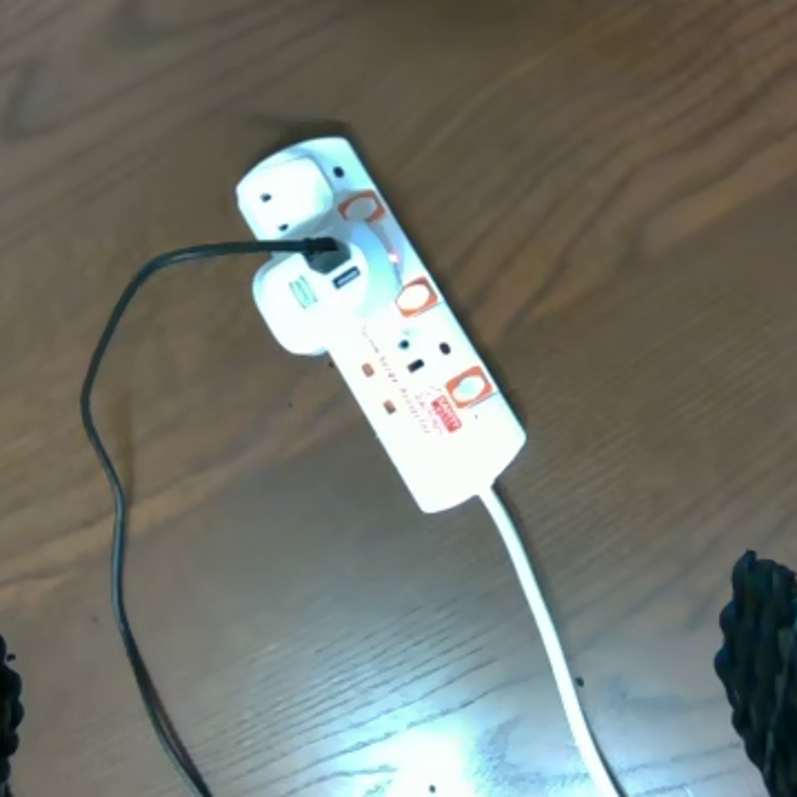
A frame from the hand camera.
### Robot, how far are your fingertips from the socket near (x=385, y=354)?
Around 28.2cm, I'd say.

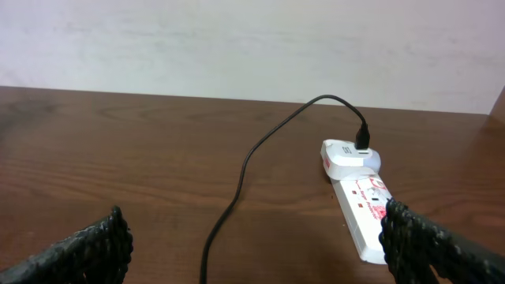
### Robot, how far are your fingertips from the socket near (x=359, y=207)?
Around 24.3cm, I'd say.

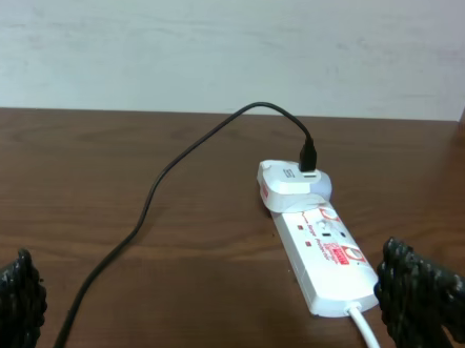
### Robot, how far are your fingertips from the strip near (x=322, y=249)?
Around 24.3cm, I'd say.

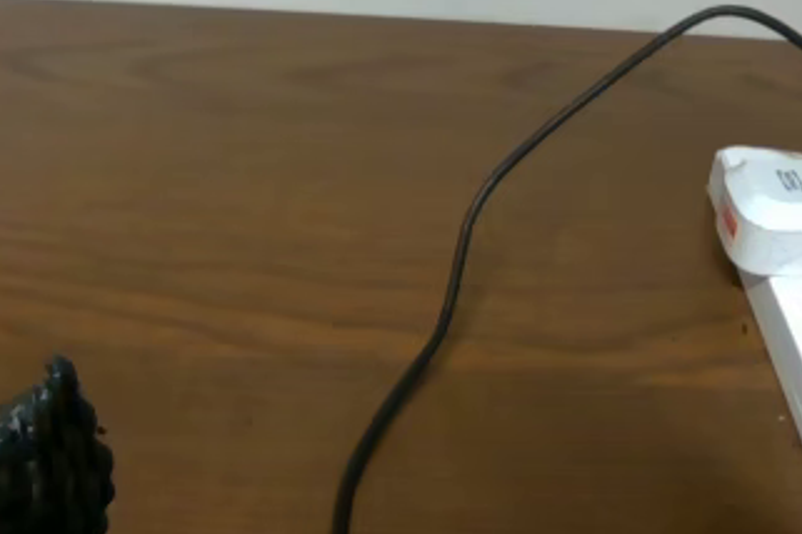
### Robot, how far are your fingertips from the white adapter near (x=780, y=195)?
Around 27.3cm, I'd say.

